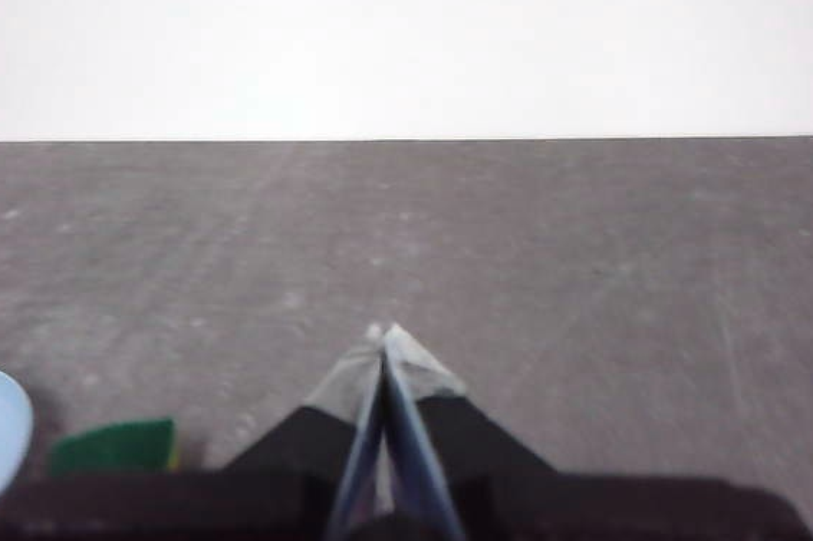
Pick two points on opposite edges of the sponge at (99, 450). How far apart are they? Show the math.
Real span ≈ 6.9 cm
Endpoints: (49, 455), (175, 443)
Apparent span = √((175 - 49)² + (455 - 443)²) = 127 px
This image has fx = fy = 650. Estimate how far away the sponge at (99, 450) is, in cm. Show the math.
Depth = focal length × real span / apparent span = 650 × 6.9 / 127 = 35.3 cm
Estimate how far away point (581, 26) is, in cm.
71.4
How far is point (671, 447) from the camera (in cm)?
38.0
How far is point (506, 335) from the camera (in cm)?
47.4
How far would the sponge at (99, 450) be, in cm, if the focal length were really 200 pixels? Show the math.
Depth = focal length × real span / apparent span = 200 × 6.9 / 127 = 10.9 cm
